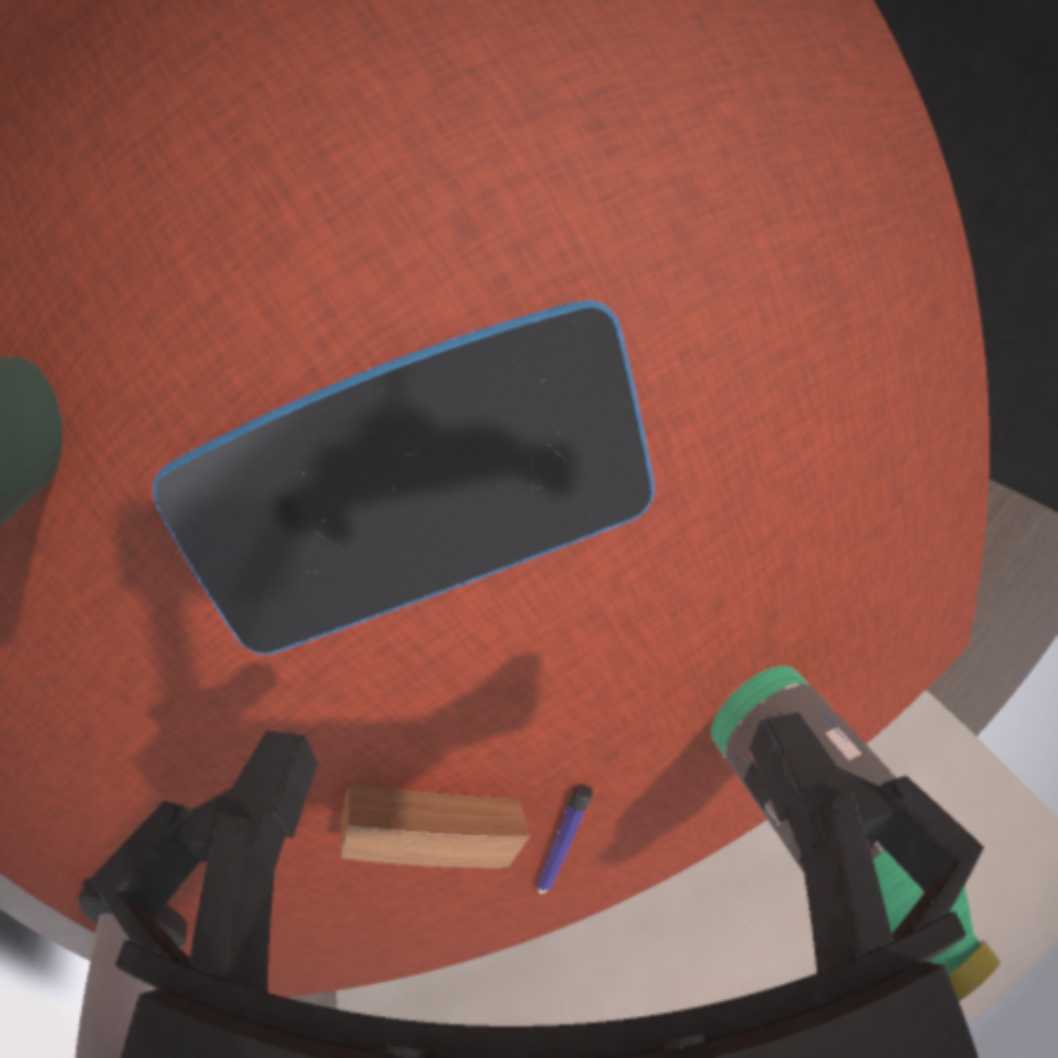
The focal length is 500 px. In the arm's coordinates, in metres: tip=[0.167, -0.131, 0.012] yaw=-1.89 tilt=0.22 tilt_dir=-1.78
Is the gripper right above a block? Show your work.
Block: at (429, 828)
Spot straight below the gripper: (477, 573)
Offset right in the image: about -0.035 m
Offset up in the image: about -0.110 m
Image right, in the arm's axes = (cos(yaw), sin(yaw)) = (cos(-1.89), sin(-1.89)) = (-0.314, -0.949)
Image up, in the arm's axes = (-sin(yaw), cos(yaw)) = (0.949, -0.314)
Move = offset right * image right + offset up * image up = -0.035 * (-0.314, -0.949) + (-0.110) * (0.949, -0.314) = (-0.093, 0.068) m
Goal = tip + move = (0.167, -0.131) + (-0.093, 0.068) = (0.074, -0.063) m
Distance to move = sqrt((-0.093)^2 + 0.068^2) = 0.115 m
Lined up (within 0.02 m)? 0.115 >= 0.02, so no
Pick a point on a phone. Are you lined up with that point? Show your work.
Phone: at (414, 477)
Spot straight below the gripper: (477, 573)
Offset right in the image: about -0.017 m
Offset up in the image: about 0.038 m
Image right, in the arm's axes = (cos(yaw), sin(yaw)) = (cos(-1.89), sin(-1.89)) = (-0.314, -0.949)
Image up, in the arm's axes = (-sin(yaw), cos(yaw)) = (0.949, -0.314)
Move = offset right * image right + offset up * image up = -0.017 * (-0.314, -0.949) + 0.038 * (0.949, -0.314) = (0.041, 0.004) m
Goal = tip + move = (0.167, -0.131) + (0.041, 0.004) = (0.208, -0.127) m
Distance to move = sqrt(0.041^2 + 0.004^2) = 0.041 m
Lined up (within 0.02 m)? 0.041 >= 0.02, so no
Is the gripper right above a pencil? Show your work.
Pencil: at (565, 836)
Spot straight below the gripper: (477, 573)
Offset right in the image: about 0.029 m
Offset up in the image: about -0.162 m
Image right, in the arm's axes = (cos(yaw), sin(yaw)) = (cos(-1.89), sin(-1.89)) = (-0.314, -0.949)
Image up, in the arm's axes = (-sin(yaw), cos(yaw)) = (0.949, -0.314)
Move = offset right * image right + offset up * image up = 0.029 * (-0.314, -0.949) + (-0.162) * (0.949, -0.314) = (-0.163, 0.023) m
Goal = tip + move = (0.167, -0.131) + (-0.163, 0.023) = (0.004, -0.108) m
Distance to move = sqrt((-0.163)^2 + 0.023^2) = 0.165 m
Lined up (within 0.02 m)? 0.165 >= 0.02, so no
